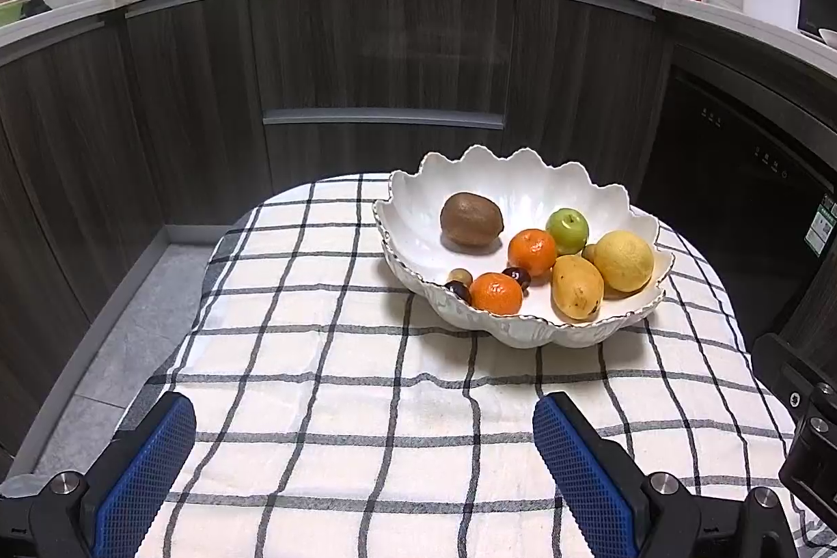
How far off is the white scalloped bowl at (512,185) from whoever took this picture (inches)? Round it. 18
Which is nearer to us in this shot, the kiwi at (471,220) or the mango at (577,287)? mango
How much distance lies between the white scalloped bowl at (512,185) and the kiwi at (471,220), point to point (inches)? Round it. 5
closer one? the green apple at (567,229) / the lemon at (623,260) lemon
What's the distance to the checked cloth at (369,427) from the camera position (inches)? Round it. 11
